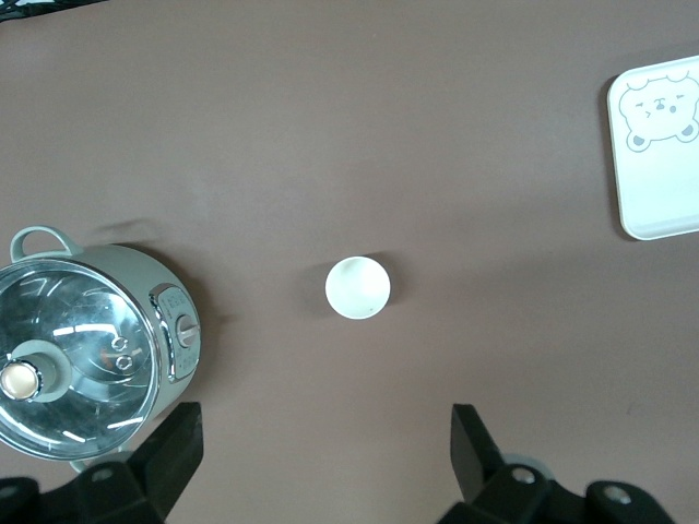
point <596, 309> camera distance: 0.58 m
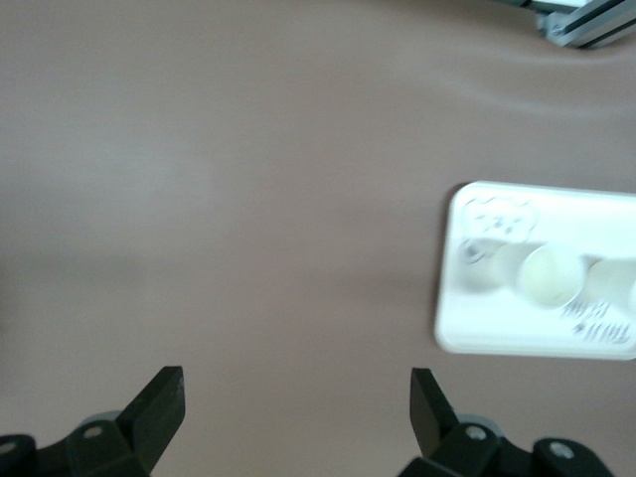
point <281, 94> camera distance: 0.46 m
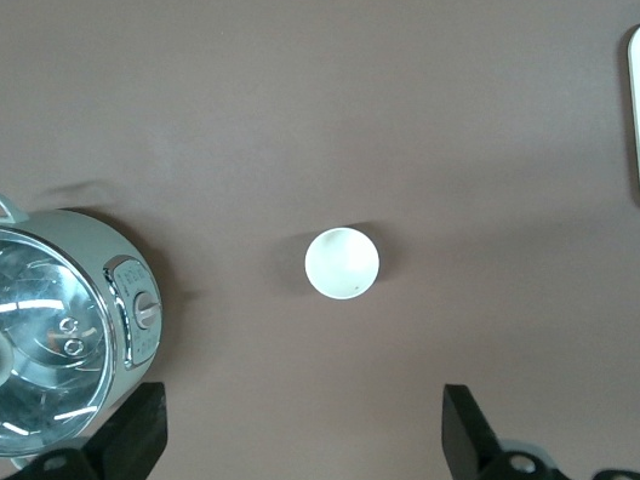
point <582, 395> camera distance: 0.58 m
